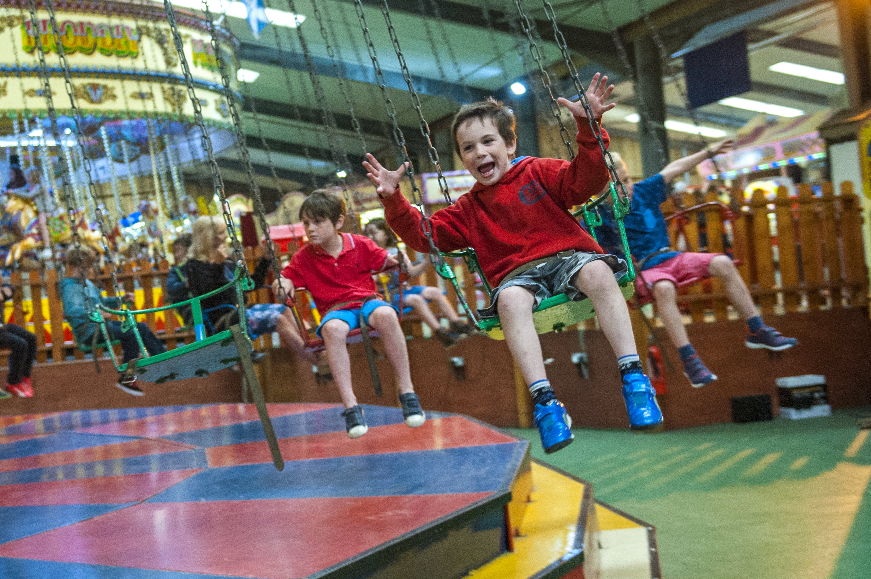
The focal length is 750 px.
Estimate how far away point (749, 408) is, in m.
5.027
